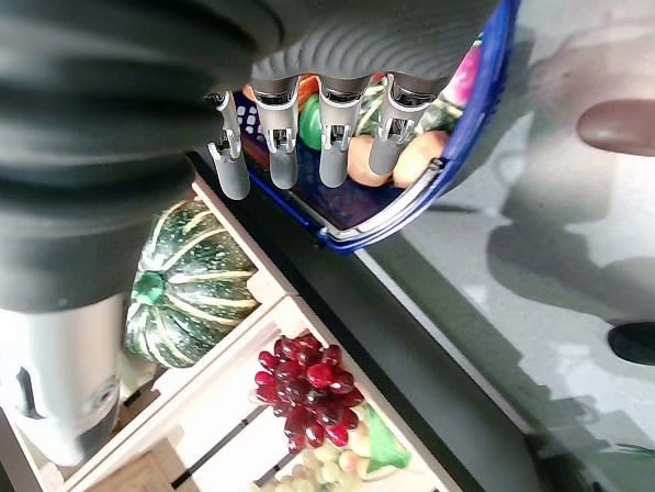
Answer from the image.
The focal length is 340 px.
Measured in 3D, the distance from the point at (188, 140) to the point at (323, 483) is 57 cm.
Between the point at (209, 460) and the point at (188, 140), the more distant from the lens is the point at (209, 460).
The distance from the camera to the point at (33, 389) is 6 cm.
